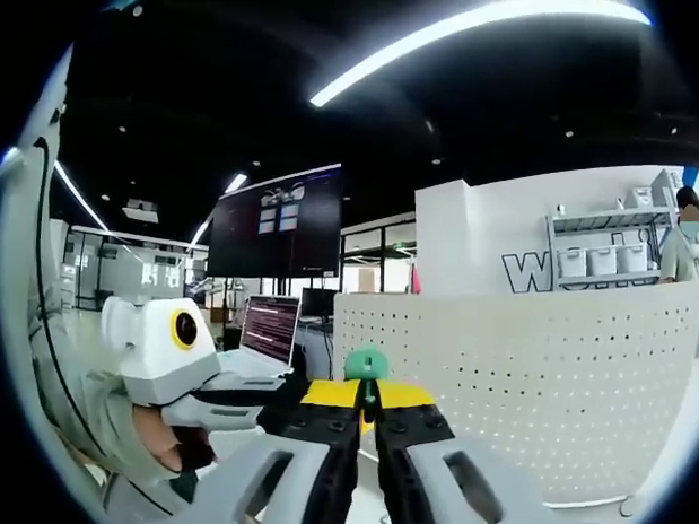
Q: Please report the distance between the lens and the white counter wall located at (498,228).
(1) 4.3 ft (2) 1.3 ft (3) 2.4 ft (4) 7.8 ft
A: 4
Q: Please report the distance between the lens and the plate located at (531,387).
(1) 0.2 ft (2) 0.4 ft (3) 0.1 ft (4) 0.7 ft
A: 4
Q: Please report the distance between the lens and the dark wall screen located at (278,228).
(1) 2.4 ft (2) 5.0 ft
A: 1
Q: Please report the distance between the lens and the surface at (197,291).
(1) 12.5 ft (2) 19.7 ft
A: 1
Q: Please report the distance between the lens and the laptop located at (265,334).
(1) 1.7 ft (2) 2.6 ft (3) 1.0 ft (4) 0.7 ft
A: 2
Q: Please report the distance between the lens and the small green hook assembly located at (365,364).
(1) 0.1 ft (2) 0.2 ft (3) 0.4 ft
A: 3
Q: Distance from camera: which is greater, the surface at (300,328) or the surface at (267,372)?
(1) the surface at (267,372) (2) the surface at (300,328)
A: 2
